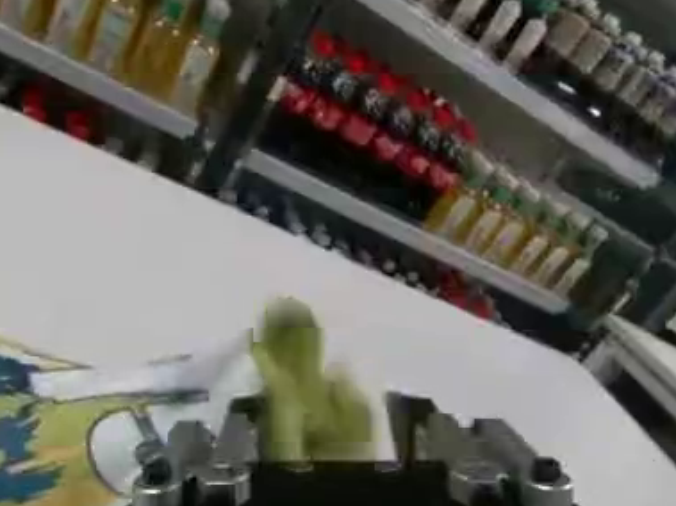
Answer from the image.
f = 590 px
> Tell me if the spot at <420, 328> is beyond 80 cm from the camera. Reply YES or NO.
NO
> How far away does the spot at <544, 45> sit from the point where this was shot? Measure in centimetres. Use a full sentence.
The camera sees the spot at <544, 45> at a depth of 122.6 cm.
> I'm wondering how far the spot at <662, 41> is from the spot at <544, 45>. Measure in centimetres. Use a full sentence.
From the spot at <544, 45> to the spot at <662, 41> it is 52.1 cm.
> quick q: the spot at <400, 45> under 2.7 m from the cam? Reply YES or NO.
YES
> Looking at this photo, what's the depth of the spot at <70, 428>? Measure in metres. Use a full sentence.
The z-distance from the camera to the spot at <70, 428> is 0.257 m.
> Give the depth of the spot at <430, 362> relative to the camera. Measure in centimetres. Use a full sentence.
The camera sees the spot at <430, 362> at a depth of 56.0 cm.
